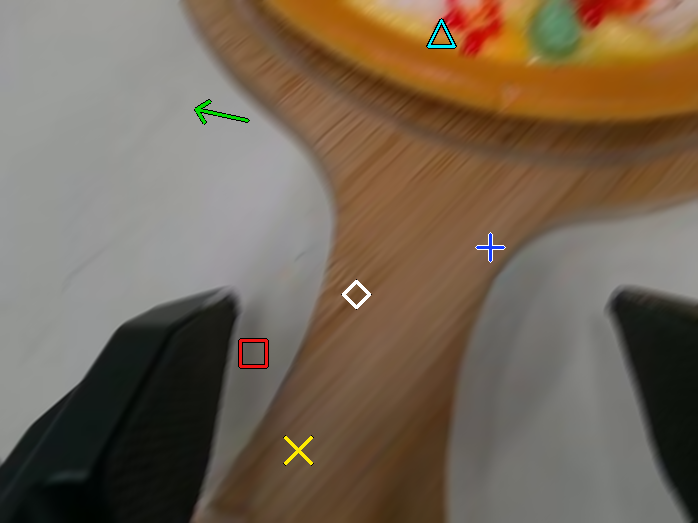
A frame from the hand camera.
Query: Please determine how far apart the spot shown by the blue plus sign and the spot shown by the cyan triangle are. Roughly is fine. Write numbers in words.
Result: Forty-five millimetres
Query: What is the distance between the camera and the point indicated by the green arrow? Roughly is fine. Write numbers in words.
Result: One hundred thirty-eight millimetres
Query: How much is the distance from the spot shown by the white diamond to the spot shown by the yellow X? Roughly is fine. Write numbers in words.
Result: Thirty millimetres
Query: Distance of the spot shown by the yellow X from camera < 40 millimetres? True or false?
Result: False
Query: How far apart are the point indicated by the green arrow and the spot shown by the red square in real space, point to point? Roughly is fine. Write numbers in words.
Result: Sixty-five millimetres
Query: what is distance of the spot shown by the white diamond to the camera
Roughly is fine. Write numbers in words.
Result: One hundred eight millimetres
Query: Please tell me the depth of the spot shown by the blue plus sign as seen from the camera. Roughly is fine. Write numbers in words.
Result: One hundred thirteen millimetres
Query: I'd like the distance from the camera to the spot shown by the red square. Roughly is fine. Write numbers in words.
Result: One hundred nine millimetres
